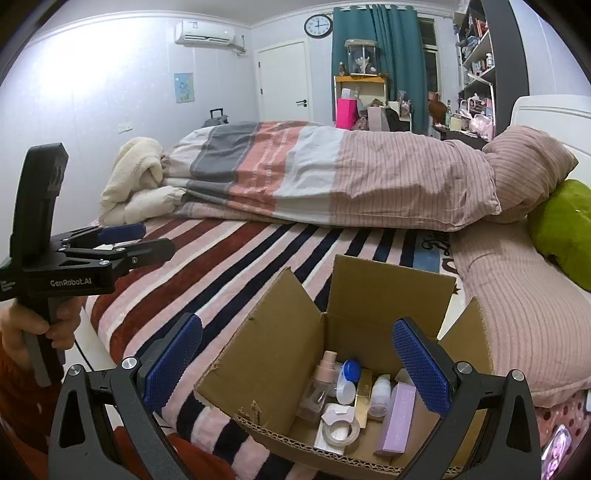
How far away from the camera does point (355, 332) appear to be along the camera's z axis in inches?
9.56

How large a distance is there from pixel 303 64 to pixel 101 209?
10.069ft

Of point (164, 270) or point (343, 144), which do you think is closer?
point (164, 270)

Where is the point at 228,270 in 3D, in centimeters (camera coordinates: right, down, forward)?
(-14.6, 4.2, 48.7)

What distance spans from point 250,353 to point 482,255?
482 millimetres

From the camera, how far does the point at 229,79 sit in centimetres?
238.3

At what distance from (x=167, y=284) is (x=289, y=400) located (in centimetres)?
38.2

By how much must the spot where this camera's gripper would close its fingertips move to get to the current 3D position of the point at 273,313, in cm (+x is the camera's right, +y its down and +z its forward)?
(-1.9, 1.7, 6.3)

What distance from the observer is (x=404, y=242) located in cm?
54.7

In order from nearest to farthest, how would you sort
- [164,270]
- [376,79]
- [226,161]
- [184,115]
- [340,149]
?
[164,270] < [340,149] < [226,161] < [376,79] < [184,115]

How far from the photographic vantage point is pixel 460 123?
3.270 feet

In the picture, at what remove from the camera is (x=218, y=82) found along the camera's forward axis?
2.258 meters

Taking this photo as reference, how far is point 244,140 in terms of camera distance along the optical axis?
71.8cm

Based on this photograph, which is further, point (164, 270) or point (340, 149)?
point (340, 149)

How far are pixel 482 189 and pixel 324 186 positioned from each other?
1.263 feet

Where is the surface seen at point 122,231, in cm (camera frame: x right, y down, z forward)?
(-18.7, -2.2, 19.5)

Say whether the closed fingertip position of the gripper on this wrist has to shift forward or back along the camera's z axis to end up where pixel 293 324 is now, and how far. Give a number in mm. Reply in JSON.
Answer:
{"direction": "forward", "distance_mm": 81}

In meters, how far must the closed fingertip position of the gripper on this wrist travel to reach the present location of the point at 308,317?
0.108

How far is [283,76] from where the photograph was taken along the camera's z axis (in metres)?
2.576

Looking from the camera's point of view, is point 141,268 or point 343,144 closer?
point 141,268

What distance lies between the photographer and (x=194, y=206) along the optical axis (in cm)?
71.2

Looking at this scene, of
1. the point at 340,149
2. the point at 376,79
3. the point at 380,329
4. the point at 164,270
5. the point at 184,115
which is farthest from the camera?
the point at 184,115

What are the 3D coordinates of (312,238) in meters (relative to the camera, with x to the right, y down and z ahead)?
(0.046, -0.035, 0.589)

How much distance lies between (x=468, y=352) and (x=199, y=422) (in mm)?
315

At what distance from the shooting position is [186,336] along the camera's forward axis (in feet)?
0.297

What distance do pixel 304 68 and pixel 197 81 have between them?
4.697 feet

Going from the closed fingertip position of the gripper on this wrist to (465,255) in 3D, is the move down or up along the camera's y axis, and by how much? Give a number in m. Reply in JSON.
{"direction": "up", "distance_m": 0.029}
